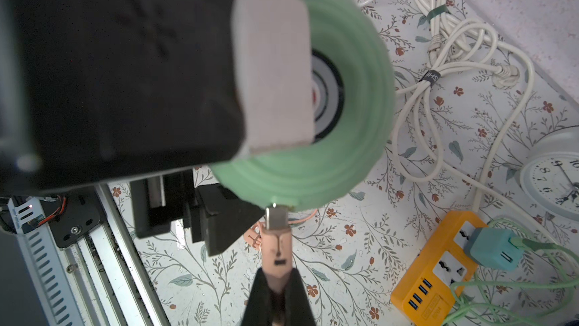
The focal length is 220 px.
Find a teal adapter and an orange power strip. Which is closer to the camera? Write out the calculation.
Teal adapter: at (495, 248), depth ≈ 25.8 cm
Orange power strip: at (434, 281), depth ≈ 29.1 cm
Compare the depths: 25.8 < 29.1
Answer: teal adapter
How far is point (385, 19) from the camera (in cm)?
42.1
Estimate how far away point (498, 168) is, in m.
0.35
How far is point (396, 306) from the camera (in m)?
0.30
